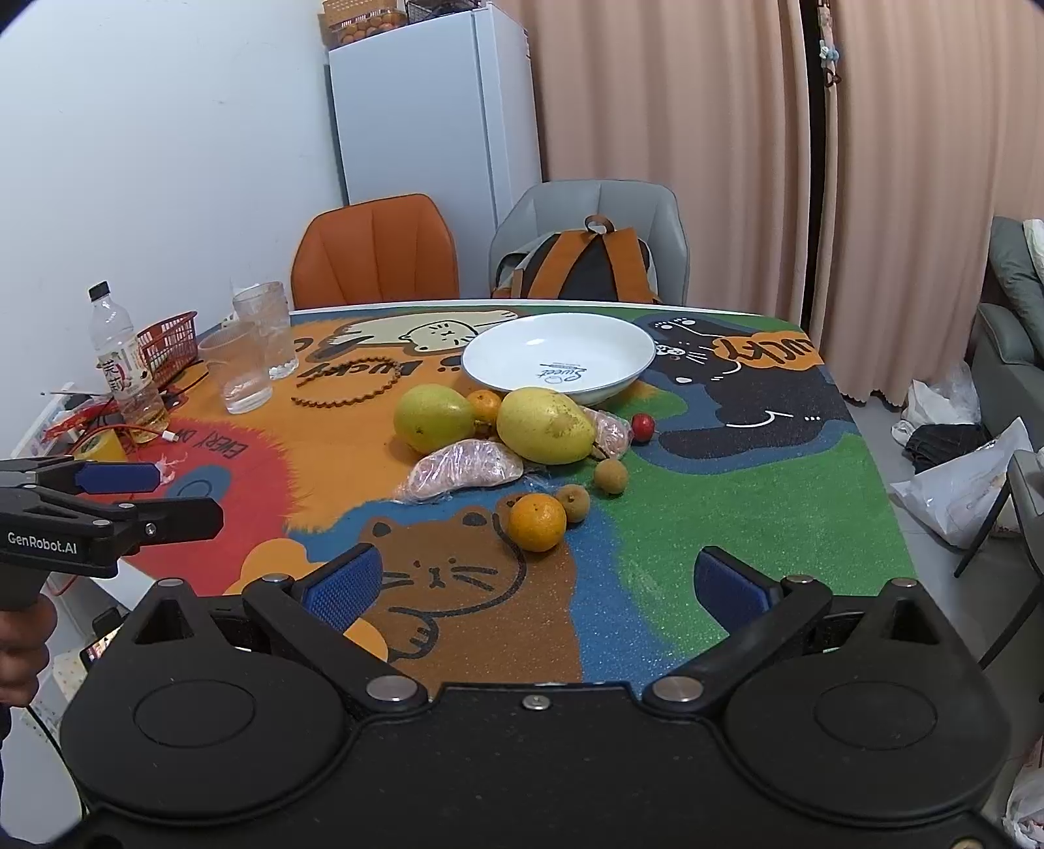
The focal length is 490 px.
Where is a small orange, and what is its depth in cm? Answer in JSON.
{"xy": [538, 517], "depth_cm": 31.8}
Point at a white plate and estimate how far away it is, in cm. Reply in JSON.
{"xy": [588, 358], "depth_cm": 56.0}
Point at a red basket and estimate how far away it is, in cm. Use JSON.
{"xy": [168, 343], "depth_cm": 69.5}
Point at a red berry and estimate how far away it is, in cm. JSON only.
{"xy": [643, 426], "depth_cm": 41.9}
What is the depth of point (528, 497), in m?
0.33
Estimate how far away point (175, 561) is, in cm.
33.1
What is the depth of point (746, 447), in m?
0.41
